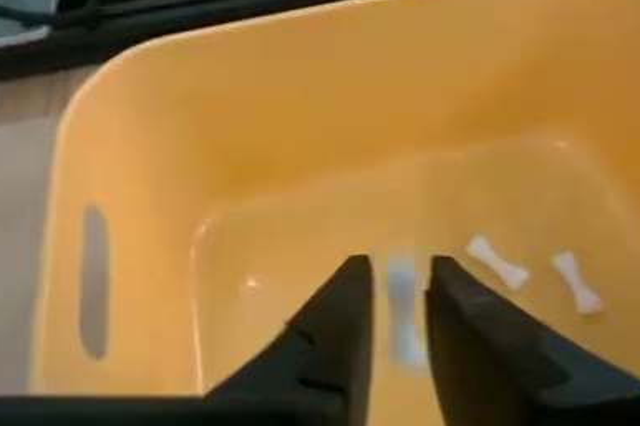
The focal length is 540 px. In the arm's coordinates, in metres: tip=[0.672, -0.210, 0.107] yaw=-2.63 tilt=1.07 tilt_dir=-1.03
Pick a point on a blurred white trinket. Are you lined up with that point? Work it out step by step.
Blurred white trinket: at (402, 307)
Spot straight below the gripper: (403, 421)
Gap right in the picture ~ 0.001 m
Gap up in the picture ~ 0.039 m
Picture right, in the arm's axes = (cos(yaw), sin(yaw)) = (cos(-2.63), sin(-2.63)) = (-0.872, -0.490)
Picture up, in the arm's axes = (-sin(yaw), cos(yaw)) = (0.490, -0.872)
Move = gap right * picture right + gap up * picture up = 0.001 * (-0.872, -0.490) + 0.039 * (0.490, -0.872) = (0.018, -0.034) m
Goal = tip + move = (0.672, -0.210) + (0.018, -0.034) = (0.690, -0.244) m
Distance to move = sqrt(0.018**2 + (-0.034)**2) = 0.038 m
Lined up (within 0.02 m)? 0.038 >= 0.02, so no
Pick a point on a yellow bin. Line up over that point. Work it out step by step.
Yellow bin: at (247, 148)
Spot straight below the gripper: (403, 421)
Gap right in the picture ~ -0.056 m
Gap up in the picture ~ 0.096 m
Picture right, in the arm's axes = (cos(yaw), sin(yaw)) = (cos(-2.63), sin(-2.63)) = (-0.872, -0.490)
Picture up, in the arm's axes = (-sin(yaw), cos(yaw)) = (0.490, -0.872)
Move = gap right * picture right + gap up * picture up = -0.056 * (-0.872, -0.490) + 0.096 * (0.490, -0.872) = (0.096, -0.056) m
Goal = tip + move = (0.672, -0.210) + (0.096, -0.056) = (0.768, -0.266) m
Distance to move = sqrt(0.096**2 + (-0.056)**2) = 0.111 m
Already lined up (within 0.02 m)? 0.111 >= 0.02, so no
